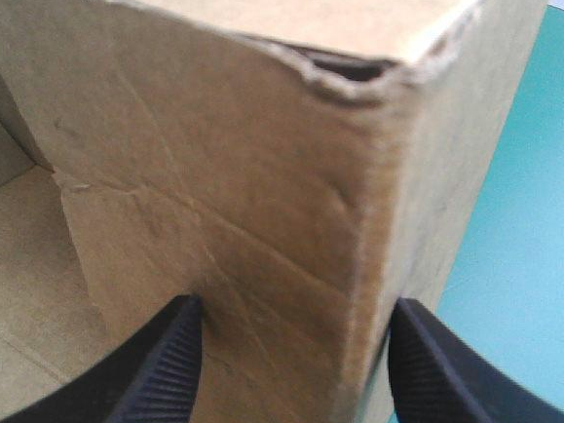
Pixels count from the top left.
Distance the end effector must still advance to draw even with the teal-green desk cover at (521,300), in m? Use a full sentence.
Answer:
Counting only the direction the gripper points, the teal-green desk cover at (521,300) is ahead of the jaw tips by 0.101 m.
Determine if the teal-green desk cover at (521,300) is positioned left of the end effector. Yes or no?
Answer:
no
